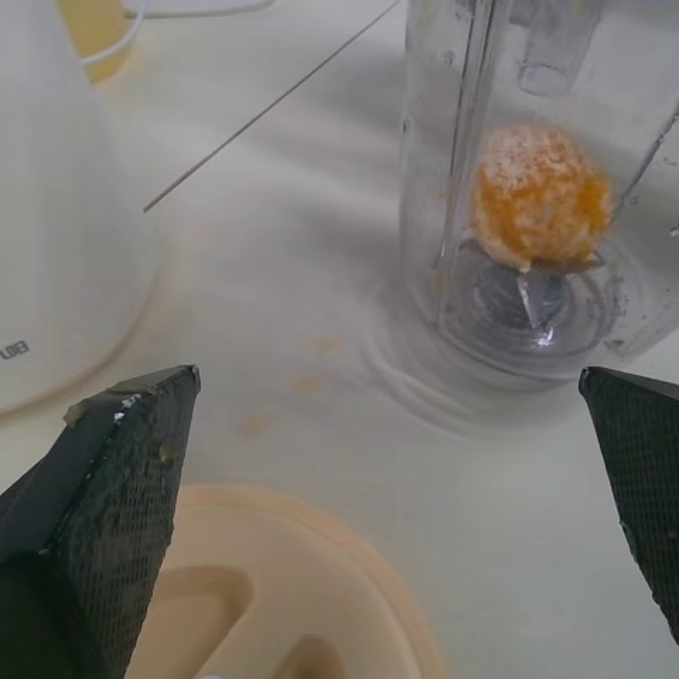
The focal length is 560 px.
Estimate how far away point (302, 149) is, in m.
0.325
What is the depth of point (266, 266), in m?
0.265
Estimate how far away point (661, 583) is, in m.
0.077
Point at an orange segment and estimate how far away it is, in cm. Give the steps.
Position in the image: (541, 195)
Edge pixels: (471, 196), (611, 196)
Span in the image = 611 - 471 = 140 px
Physical span: about 4.9 cm
Depth = focal length * physical span / span in the image = 560 * 4.9 / 140 = 19.6 cm
